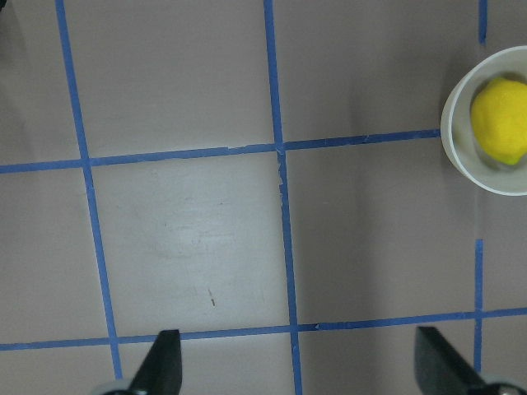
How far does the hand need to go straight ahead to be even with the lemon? About 25.8 centimetres
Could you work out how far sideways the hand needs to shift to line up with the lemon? Right 23.1 centimetres
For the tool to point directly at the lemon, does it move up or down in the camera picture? Up
